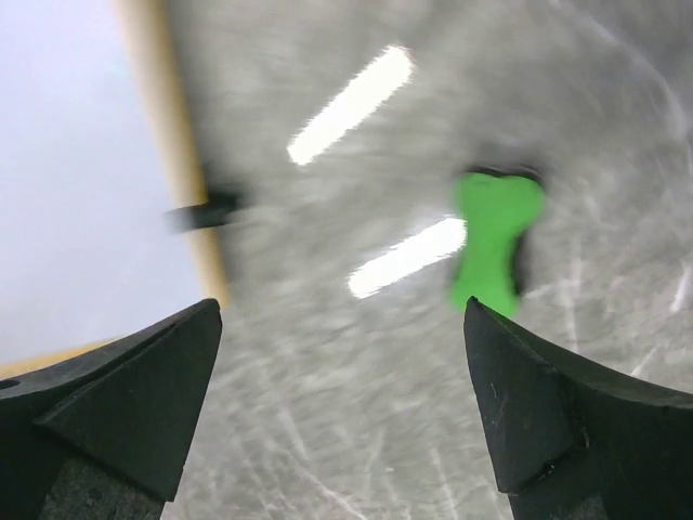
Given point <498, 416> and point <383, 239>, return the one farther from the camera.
point <383, 239>

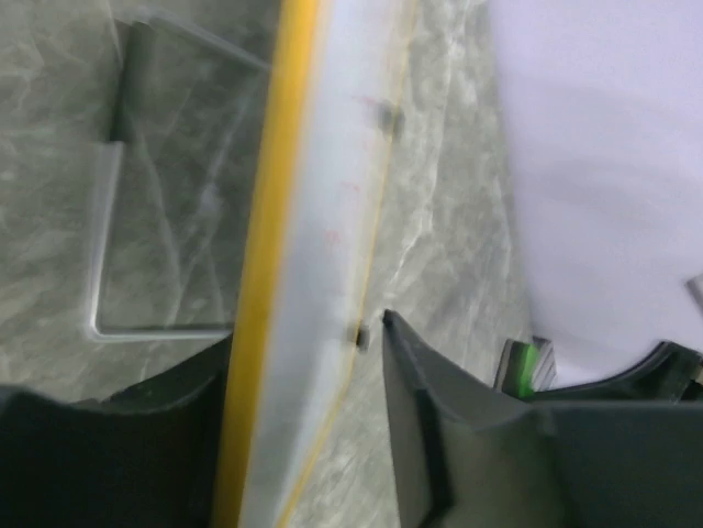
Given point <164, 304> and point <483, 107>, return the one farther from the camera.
point <483, 107>

